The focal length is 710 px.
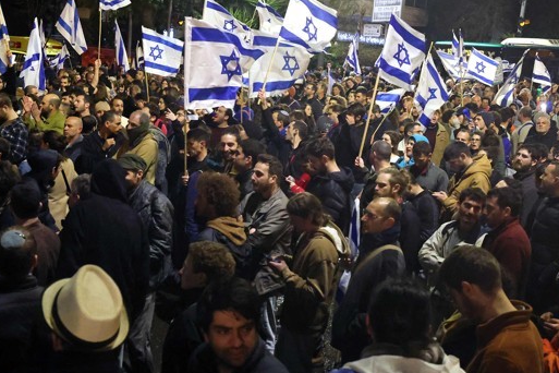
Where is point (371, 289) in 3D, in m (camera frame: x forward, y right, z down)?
(4.47, 0.57, 0.64)

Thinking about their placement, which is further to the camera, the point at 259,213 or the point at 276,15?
the point at 276,15

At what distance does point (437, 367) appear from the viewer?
2.70 meters

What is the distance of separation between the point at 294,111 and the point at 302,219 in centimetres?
740

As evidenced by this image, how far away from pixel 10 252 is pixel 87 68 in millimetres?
18981

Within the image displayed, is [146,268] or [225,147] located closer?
[146,268]

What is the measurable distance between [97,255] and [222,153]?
296 cm

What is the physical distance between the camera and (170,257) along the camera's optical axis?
6.26m

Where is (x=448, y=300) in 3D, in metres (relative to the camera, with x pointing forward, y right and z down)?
(5.20, 1.22, 0.83)

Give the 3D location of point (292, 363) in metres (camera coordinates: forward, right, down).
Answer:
(4.44, 0.08, 1.10)

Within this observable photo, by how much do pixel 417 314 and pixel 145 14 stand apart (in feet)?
117

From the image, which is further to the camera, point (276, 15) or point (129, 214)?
point (276, 15)

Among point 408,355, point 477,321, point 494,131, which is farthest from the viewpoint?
point 494,131

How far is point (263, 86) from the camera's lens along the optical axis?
1096 cm

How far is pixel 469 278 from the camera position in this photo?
3583 millimetres

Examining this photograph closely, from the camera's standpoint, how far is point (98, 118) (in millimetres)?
9807

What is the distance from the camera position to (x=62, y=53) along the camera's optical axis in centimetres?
1998

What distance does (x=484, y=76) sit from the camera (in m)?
16.4

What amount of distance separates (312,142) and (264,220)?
1.68m

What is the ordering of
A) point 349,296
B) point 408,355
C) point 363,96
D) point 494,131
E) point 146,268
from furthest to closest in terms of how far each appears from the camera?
1. point 363,96
2. point 494,131
3. point 146,268
4. point 349,296
5. point 408,355

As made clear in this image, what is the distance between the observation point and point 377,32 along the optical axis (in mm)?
39266

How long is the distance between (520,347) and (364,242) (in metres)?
2.10

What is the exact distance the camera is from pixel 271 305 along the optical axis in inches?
208
